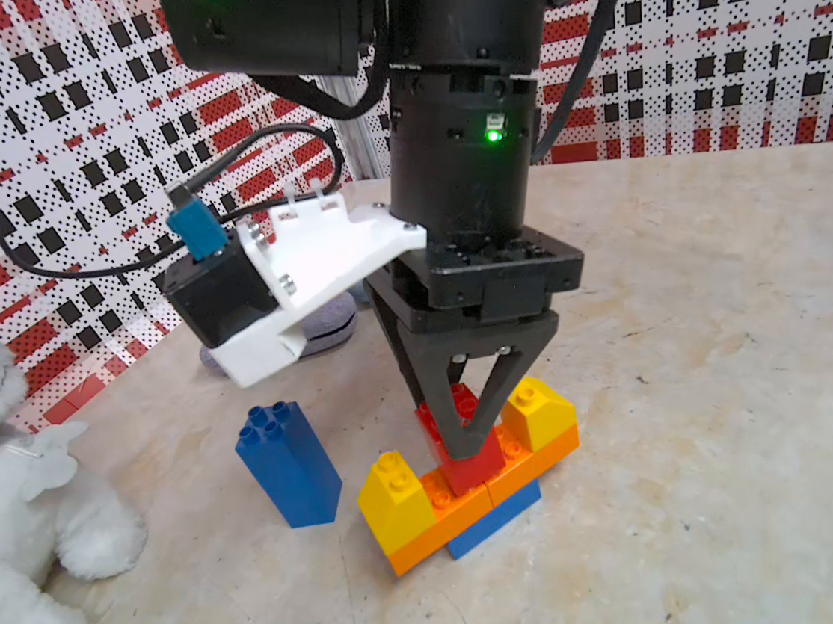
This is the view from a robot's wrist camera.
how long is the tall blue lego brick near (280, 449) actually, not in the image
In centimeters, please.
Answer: At full length, the tall blue lego brick near (280, 449) measures close to 8.6 centimeters.
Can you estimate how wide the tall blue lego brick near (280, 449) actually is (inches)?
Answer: Side to side, the width of the tall blue lego brick near (280, 449) is about 1.7 inches.
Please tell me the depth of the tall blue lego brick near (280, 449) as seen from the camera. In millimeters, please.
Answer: The distance between the lens and the tall blue lego brick near (280, 449) is 296 millimeters.
